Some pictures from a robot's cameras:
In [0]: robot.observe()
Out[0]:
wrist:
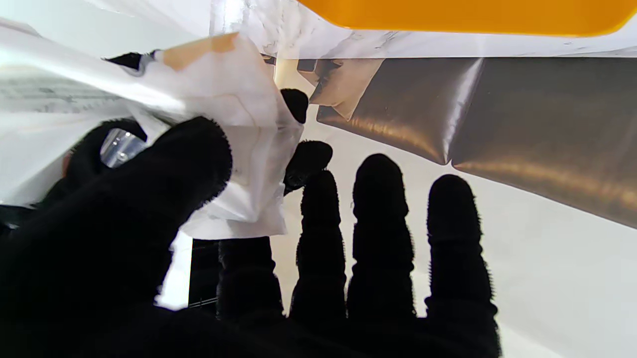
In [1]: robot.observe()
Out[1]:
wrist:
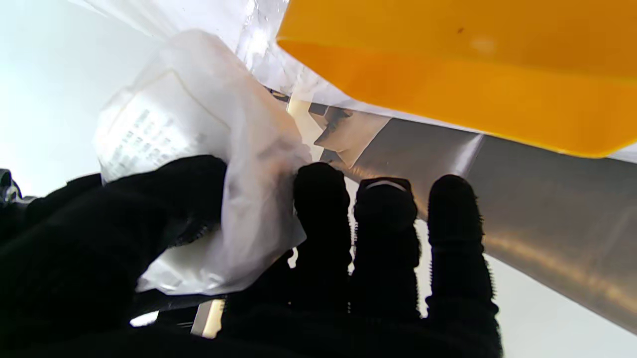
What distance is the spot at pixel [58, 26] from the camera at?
Approx. 58.3 centimeters.
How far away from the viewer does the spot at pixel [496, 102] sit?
Approx. 17.8 centimeters.
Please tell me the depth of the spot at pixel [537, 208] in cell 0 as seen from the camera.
Approx. 37.1 centimeters.
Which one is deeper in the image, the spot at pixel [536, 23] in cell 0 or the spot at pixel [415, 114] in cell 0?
The spot at pixel [415, 114] in cell 0.
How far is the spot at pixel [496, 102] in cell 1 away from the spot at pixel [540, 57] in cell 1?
Approx. 9.8 centimeters.
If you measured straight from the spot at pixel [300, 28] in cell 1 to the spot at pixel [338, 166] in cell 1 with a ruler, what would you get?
Approx. 57.8 centimeters.
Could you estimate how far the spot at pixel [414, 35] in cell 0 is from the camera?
Approx. 39.4 centimeters.
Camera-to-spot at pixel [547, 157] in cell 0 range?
Approx. 36.1 centimeters.
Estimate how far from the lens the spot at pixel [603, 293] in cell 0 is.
Approx. 31.7 centimeters.
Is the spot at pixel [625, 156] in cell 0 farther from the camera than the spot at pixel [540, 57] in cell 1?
Yes.
